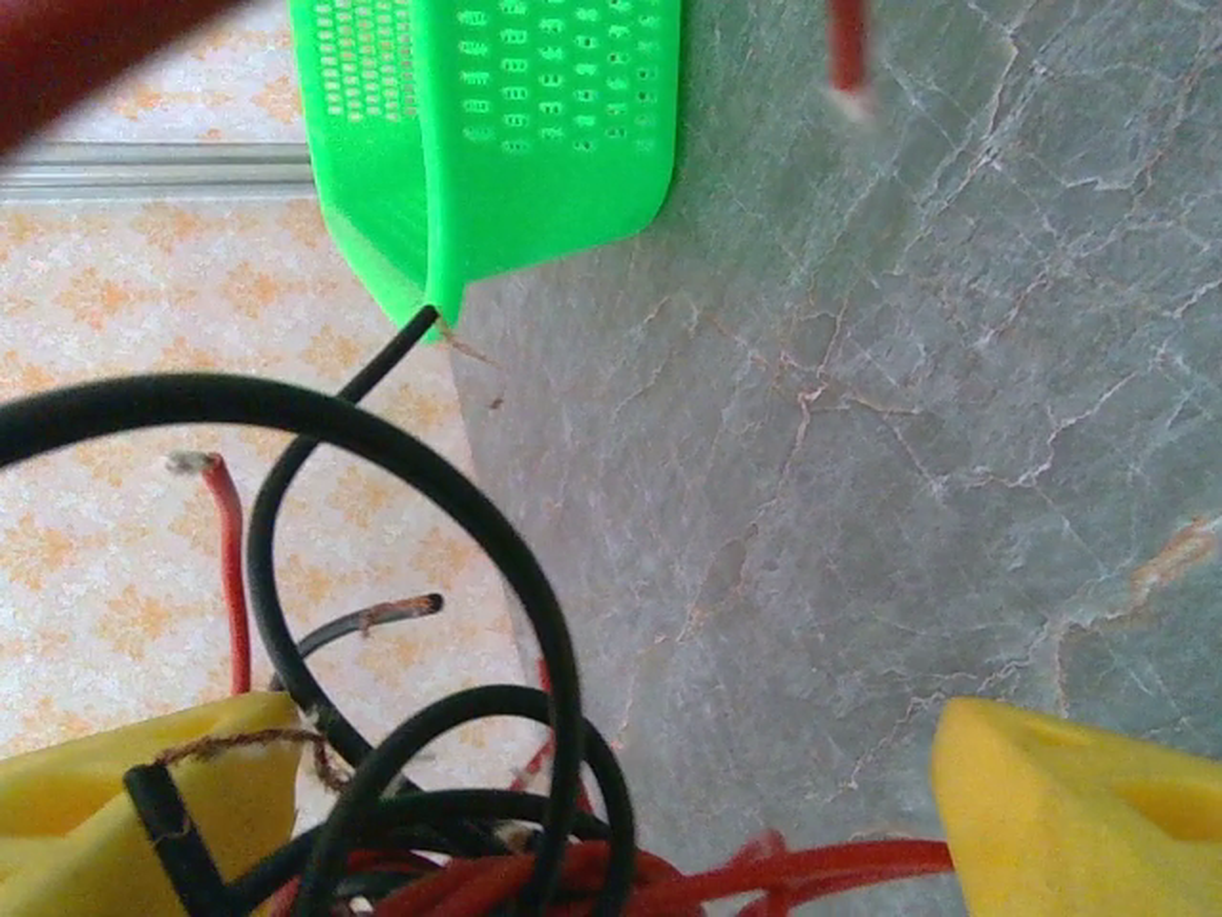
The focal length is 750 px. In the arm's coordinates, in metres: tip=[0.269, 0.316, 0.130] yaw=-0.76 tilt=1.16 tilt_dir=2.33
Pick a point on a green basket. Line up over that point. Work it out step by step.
Green basket: pixel (506, 144)
Where the gripper would land: (1188, 549)
Error right in the picture ≈ -0.162 m
Error up in the picture ≈ 0.066 m
Picture right, in the arm's axes = (cos(yaw), sin(yaw)) = (cos(-0.76), sin(-0.76)) = (0.725, -0.689)
Picture up, in the arm's axes = (-sin(yaw), cos(yaw)) = (0.689, 0.725)
Move = error right × picture right + error up × picture up = -0.162 × (0.725, -0.689) + 0.066 × (0.689, 0.725) = (-0.072, 0.159) m
New position = tip + move = (0.269, 0.316) + (-0.072, 0.159) = (0.197, 0.475) m
Distance to move = √((-0.072)² + 0.159²) = 0.175 m
Lined up before the move (within 0.02 m)? 0.175 ≥ 0.02, so no
